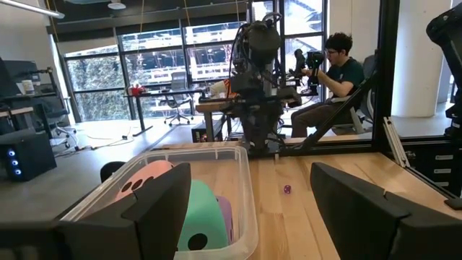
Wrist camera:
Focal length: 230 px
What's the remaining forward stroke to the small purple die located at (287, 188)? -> 36 centimeters
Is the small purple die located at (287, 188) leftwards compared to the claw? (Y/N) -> N
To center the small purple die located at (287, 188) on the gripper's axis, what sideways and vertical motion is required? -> right: 11 centimeters / down: 24 centimeters
